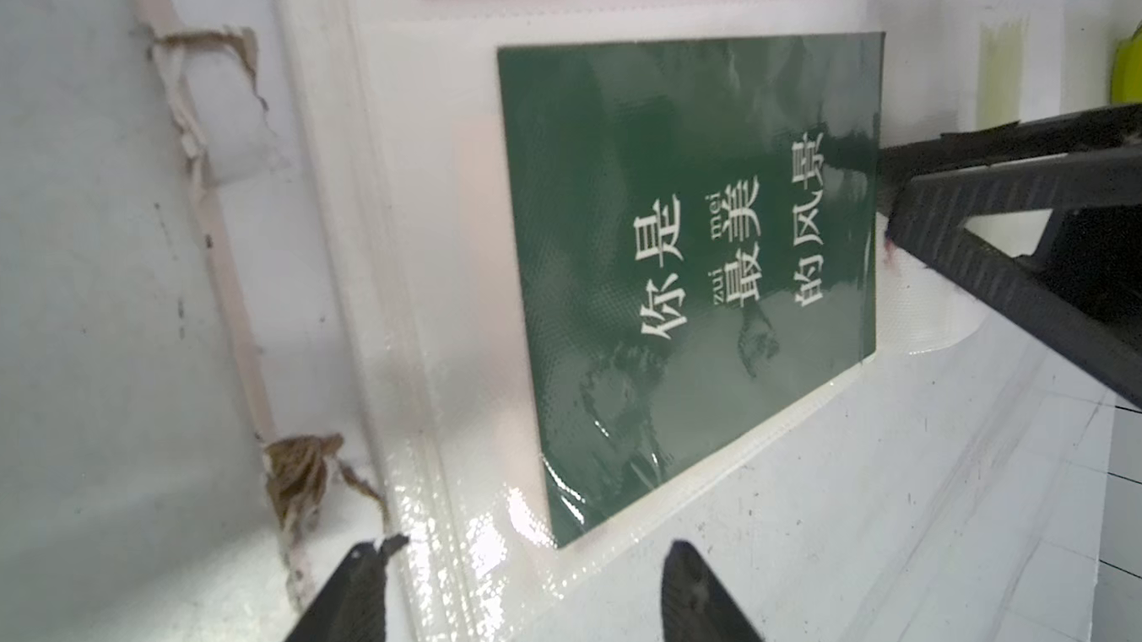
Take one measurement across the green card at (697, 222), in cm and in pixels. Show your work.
Physical size: about 10.1 cm
Edges: (690, 40), (706, 455)
Apparent size = sqrt((706 - 690)^2 + (455 - 40)^2) = 415 px
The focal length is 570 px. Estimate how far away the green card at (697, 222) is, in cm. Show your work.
Depth = focal length * physical size / apparent size = 570 * 10.1 / 415 = 13.9 cm
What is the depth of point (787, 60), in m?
0.145
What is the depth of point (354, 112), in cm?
9.9
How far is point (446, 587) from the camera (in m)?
0.123
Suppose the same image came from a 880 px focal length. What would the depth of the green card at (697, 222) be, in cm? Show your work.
Depth = focal length * physical size / apparent size = 880 * 10.1 / 415 = 21.4 cm
